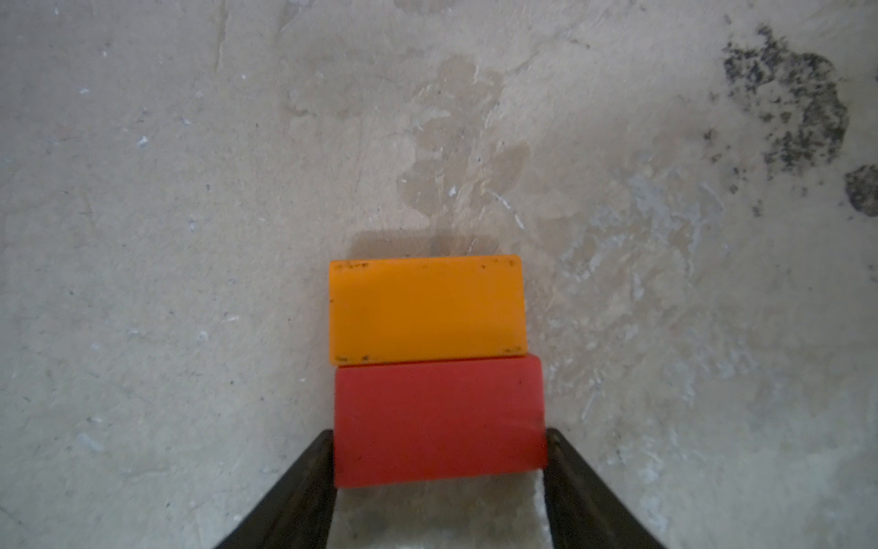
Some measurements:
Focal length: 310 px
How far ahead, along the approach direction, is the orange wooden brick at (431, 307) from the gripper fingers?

Still 15 millimeters.

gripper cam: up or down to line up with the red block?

The answer is up.

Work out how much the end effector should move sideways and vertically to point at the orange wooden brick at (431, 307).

1 millimeter to the left and 38 millimeters up to line up with the orange wooden brick at (431, 307).

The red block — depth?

Approximately 86 millimeters.

